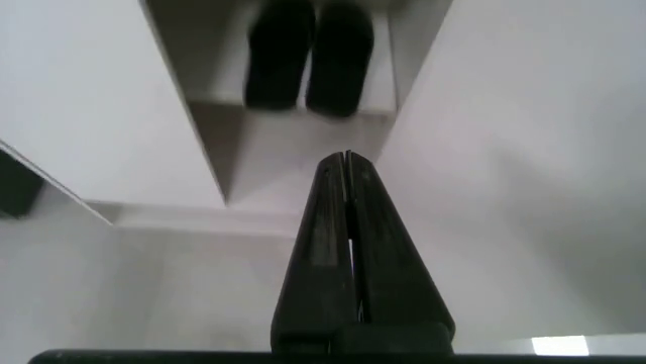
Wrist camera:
Prompt: Tell me: the spot at pixel column 33, row 186 or the spot at pixel column 68, row 335, which is nearer the camera?
Response: I'd say the spot at pixel column 68, row 335.

Prompt: What's the distance between the spot at pixel column 33, row 186 and the spot at pixel column 68, row 335?
Response: About 33.1 cm apart.

